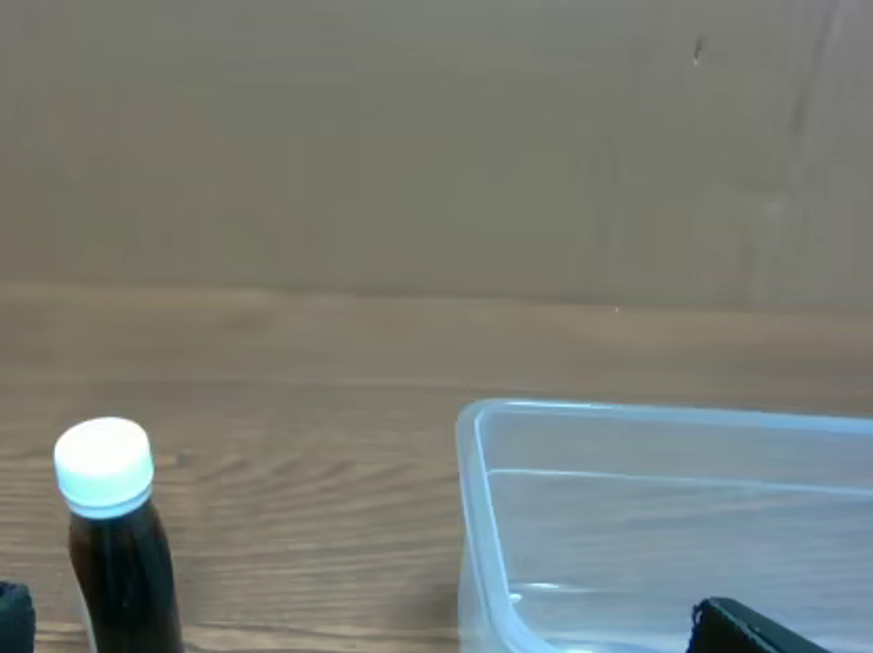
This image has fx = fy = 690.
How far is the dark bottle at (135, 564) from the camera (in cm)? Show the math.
Physical size: about 3.0 cm
Opposite edges: (76, 576), (170, 558)
Size in pixels = sqrt((170 - 76)^2 + (576 - 558)^2) = 96 px
Depth = focal length * physical size / size in pixels = 690 * 3.0 / 96 = 21.6 cm
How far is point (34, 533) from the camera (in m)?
0.339
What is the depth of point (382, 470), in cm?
39.7
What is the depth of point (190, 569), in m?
0.323
